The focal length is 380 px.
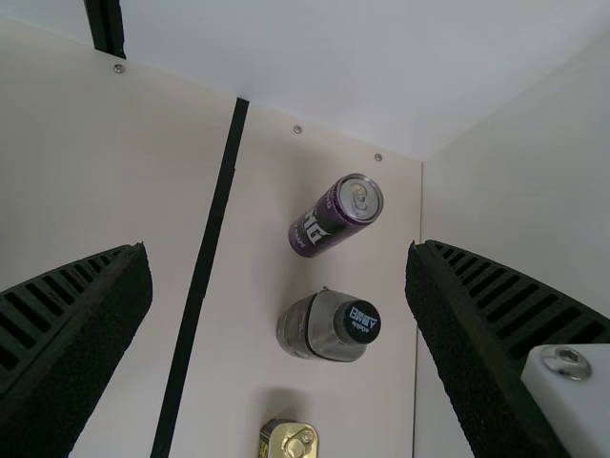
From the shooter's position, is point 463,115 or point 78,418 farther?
point 463,115

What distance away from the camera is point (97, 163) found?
45.0 cm

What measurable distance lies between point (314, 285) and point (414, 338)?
166 millimetres

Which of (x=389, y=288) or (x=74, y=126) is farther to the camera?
(x=389, y=288)

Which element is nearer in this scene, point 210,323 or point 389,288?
point 210,323

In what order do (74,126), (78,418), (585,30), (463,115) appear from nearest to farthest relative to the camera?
1. (78,418)
2. (585,30)
3. (74,126)
4. (463,115)

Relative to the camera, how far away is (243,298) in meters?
0.463

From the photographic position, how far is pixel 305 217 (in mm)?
455

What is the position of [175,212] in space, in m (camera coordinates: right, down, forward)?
(-0.162, -0.020, 0.465)

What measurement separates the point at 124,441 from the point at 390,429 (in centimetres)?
31.3

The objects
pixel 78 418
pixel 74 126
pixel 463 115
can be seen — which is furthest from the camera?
pixel 463 115

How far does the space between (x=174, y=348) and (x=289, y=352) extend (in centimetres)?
13.1

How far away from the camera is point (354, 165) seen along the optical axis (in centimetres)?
58.5

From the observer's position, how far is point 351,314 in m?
0.328

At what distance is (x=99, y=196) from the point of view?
43.9cm

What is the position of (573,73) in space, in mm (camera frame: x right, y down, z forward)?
(293, -169, 406)

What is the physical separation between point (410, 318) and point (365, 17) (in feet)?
1.286

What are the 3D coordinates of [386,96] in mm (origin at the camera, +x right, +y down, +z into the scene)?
(111, -181, 512)

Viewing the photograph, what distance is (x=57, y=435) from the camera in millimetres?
62

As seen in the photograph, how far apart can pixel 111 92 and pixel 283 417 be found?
461 mm

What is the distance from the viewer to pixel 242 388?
0.431 metres

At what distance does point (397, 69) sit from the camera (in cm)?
46.6

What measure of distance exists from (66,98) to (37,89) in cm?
3.2
